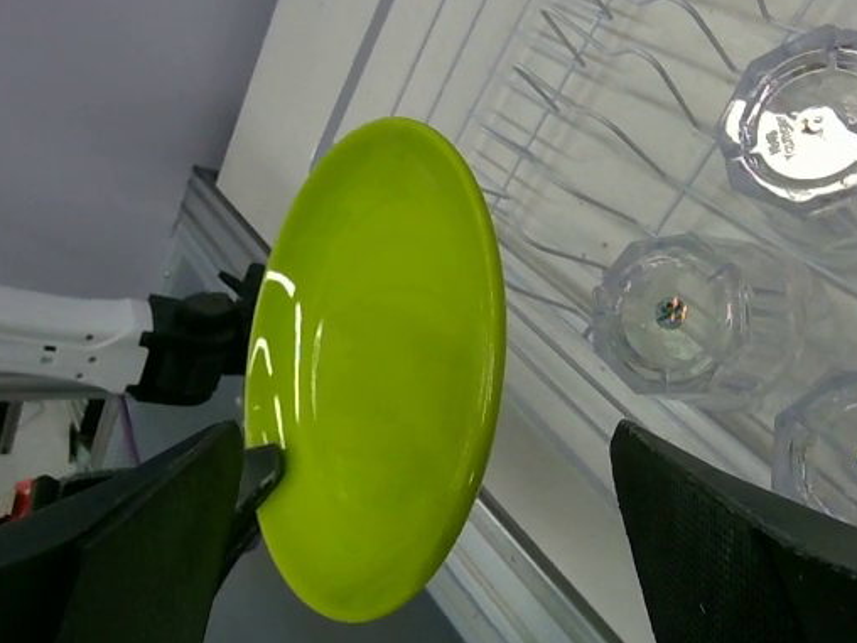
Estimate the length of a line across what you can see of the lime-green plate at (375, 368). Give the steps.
Real size ≈ 13.9 cm
Opposite edges: (346, 620), (404, 121)
Size in the image = sqrt((404 - 346)^2 + (620 - 121)^2) = 502 px
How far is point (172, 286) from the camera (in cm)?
82.8
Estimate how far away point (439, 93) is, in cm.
51.7
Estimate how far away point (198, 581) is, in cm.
11.8
